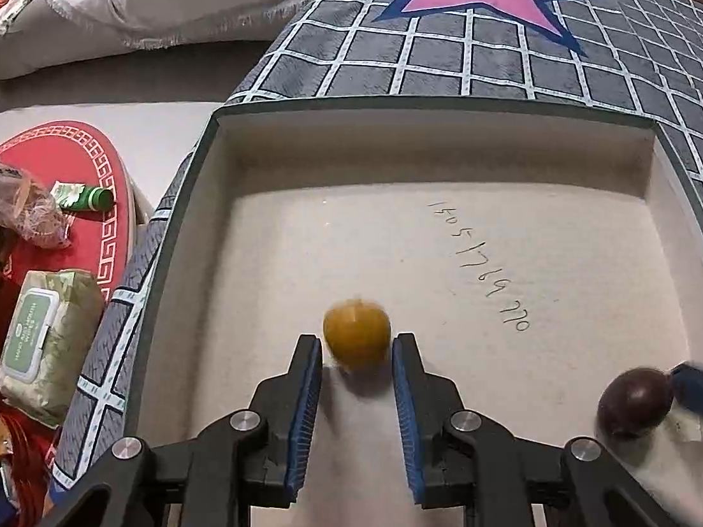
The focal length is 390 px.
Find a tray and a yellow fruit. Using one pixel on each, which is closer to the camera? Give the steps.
Tray: at (309, 204), depth ≈ 16.4 cm
Yellow fruit: at (355, 325), depth ≈ 11.6 cm
Depths: 11.6 < 16.4
Closer to the camera: yellow fruit
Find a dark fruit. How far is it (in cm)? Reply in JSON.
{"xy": [635, 403], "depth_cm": 9.2}
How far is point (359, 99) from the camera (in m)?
0.154
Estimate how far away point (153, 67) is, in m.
1.188
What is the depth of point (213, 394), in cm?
12.7
